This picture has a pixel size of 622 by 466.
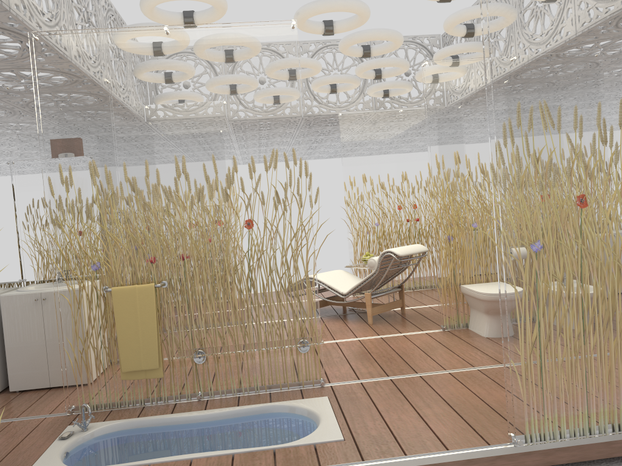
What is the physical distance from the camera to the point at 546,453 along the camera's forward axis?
2.74 metres

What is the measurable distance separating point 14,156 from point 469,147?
13.7ft

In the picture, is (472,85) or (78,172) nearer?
(78,172)

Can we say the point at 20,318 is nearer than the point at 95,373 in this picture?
No

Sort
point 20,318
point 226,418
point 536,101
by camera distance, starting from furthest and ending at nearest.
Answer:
point 20,318 > point 226,418 > point 536,101

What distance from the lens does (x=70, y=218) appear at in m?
3.65

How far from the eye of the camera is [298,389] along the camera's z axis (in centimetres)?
385

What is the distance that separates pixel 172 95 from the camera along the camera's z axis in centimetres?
369

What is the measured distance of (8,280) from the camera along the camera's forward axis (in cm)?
480

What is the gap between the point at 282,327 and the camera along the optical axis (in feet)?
12.5

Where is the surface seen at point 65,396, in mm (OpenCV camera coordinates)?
(-1683, 1121, 3689)

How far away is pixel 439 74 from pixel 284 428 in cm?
356

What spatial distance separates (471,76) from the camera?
17.0ft

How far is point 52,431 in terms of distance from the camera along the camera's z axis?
3.43 m

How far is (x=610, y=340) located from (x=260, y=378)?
2.22 m

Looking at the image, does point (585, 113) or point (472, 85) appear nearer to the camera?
point (585, 113)

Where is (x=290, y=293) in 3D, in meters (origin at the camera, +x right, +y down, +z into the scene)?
(-0.15, 0.43, 3.82)

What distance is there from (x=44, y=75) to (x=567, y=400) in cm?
372

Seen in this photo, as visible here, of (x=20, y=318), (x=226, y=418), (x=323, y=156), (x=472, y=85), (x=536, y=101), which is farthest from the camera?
(x=323, y=156)

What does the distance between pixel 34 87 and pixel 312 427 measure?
2.86 m

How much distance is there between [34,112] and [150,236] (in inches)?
81.0

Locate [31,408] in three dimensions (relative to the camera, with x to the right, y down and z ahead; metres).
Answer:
(-2.04, 1.28, 3.92)

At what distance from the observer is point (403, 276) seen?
774 cm
